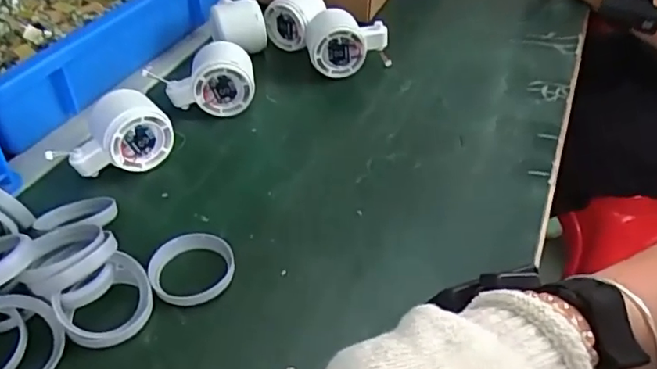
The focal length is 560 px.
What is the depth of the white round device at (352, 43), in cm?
60.6
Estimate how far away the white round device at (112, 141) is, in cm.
49.0
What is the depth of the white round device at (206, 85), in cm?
55.7
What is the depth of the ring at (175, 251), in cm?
40.2
